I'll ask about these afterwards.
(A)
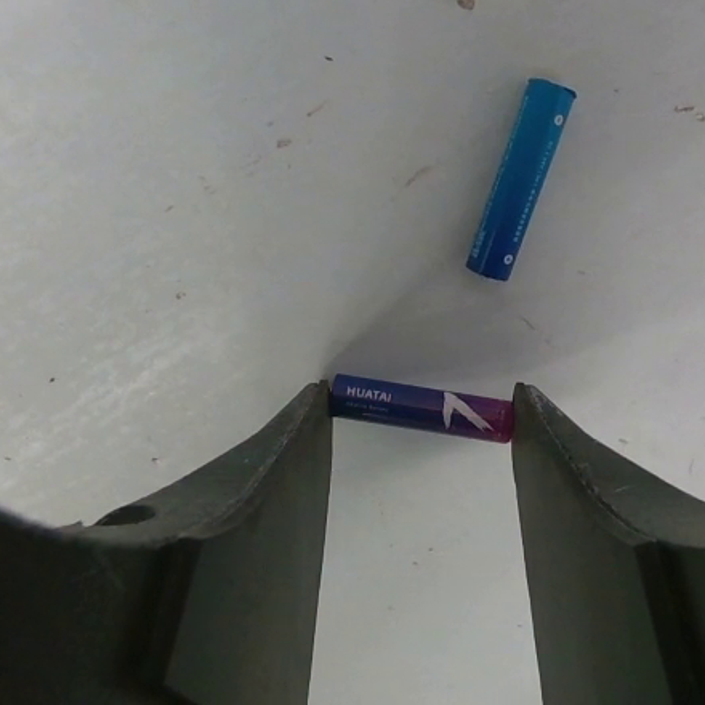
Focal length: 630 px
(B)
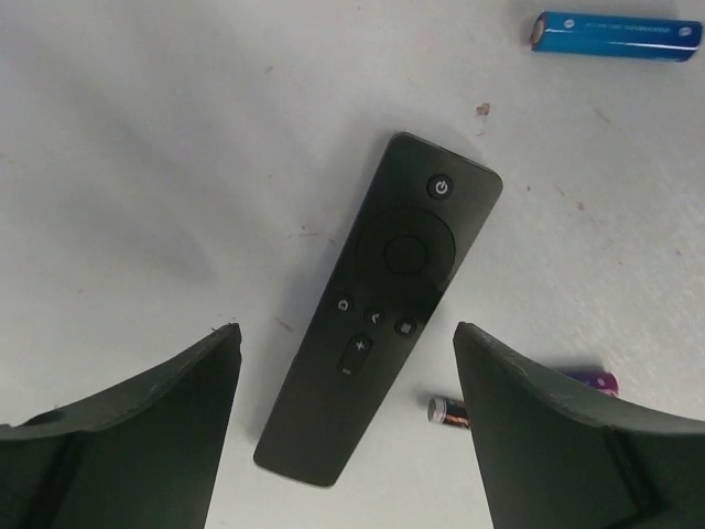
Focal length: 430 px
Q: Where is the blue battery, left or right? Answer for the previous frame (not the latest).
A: Right.
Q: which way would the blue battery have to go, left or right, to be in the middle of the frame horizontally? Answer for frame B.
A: Left.
